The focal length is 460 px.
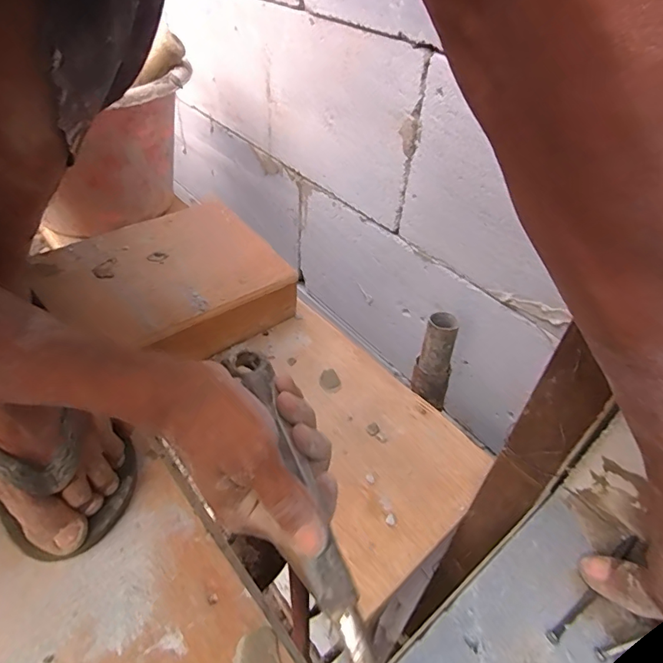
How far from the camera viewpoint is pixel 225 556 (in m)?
0.34

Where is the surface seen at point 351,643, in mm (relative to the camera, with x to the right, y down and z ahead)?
(9, 145, 222)

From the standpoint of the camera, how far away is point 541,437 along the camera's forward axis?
0.29 metres

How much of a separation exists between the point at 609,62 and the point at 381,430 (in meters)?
0.36

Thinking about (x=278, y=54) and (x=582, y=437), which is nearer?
(x=582, y=437)

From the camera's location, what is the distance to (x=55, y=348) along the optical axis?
9.11 inches

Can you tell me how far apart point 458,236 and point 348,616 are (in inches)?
14.35

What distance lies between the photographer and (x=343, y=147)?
558mm

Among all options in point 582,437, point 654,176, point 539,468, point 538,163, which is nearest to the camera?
point 654,176

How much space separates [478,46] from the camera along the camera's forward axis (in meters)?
0.13

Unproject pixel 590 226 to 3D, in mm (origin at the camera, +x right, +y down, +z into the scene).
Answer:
(81, -33, 143)

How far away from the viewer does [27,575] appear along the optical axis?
1.069 ft

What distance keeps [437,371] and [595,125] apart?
380mm

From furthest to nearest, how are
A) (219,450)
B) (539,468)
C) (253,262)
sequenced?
(253,262) > (539,468) > (219,450)

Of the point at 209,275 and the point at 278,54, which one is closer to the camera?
the point at 209,275

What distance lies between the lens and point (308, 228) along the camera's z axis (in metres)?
0.69

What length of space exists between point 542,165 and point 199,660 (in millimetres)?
333

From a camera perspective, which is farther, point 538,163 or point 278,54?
point 278,54

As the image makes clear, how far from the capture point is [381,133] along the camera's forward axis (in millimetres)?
503

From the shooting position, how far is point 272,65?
0.60 m

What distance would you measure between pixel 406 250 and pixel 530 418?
302mm

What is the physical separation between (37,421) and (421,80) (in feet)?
1.42

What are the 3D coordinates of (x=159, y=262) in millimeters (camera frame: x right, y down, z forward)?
(-180, -73, 483)
